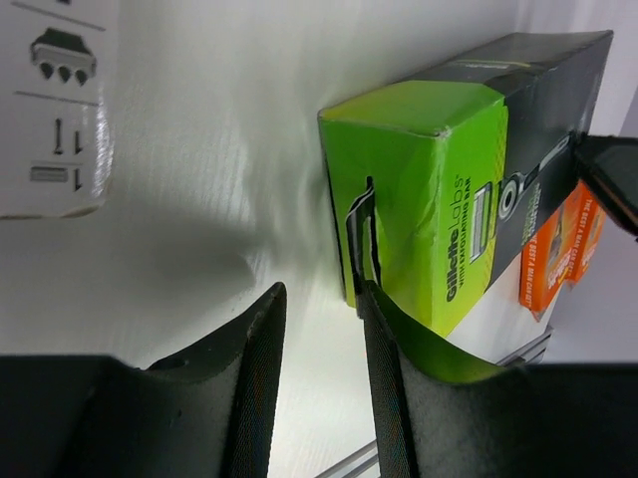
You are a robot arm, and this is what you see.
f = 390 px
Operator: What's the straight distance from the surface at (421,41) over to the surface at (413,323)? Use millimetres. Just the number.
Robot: 141
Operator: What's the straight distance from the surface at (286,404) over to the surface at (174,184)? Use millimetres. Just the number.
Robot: 126
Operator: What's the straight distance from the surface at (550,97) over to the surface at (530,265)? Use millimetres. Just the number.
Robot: 286
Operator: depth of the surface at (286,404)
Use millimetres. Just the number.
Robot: 191
